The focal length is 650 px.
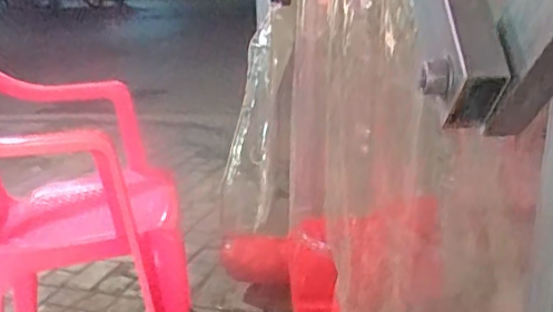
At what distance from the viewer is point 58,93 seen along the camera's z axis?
154.5cm

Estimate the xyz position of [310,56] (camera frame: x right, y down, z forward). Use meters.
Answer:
(0.064, -0.186, 1.252)

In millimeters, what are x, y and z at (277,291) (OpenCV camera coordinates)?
(3, 359, 1702)

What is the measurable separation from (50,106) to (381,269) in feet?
3.289

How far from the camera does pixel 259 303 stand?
1754 millimetres

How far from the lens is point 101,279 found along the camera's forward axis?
6.310ft

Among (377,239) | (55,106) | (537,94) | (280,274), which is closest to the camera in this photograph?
(537,94)

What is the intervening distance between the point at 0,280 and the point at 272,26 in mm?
850

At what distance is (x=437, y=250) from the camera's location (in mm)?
680

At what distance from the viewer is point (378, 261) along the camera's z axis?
32.22 inches

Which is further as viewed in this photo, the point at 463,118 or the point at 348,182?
the point at 348,182

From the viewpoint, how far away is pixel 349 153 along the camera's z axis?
3.931 ft

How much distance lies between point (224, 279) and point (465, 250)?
1.316 metres

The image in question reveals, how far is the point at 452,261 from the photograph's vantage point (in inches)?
25.94

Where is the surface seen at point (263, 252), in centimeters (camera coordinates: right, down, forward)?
(-3.7, 26.3, 175.4)

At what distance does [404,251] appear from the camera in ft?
2.448

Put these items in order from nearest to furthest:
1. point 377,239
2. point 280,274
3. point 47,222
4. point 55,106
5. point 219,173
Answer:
point 377,239
point 47,222
point 55,106
point 280,274
point 219,173

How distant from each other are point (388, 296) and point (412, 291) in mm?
57

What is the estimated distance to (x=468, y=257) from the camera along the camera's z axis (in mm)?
634

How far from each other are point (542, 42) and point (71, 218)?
1270mm

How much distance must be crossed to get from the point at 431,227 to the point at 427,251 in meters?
0.029

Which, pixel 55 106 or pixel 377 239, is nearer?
pixel 377 239

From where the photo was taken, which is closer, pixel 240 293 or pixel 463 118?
pixel 463 118
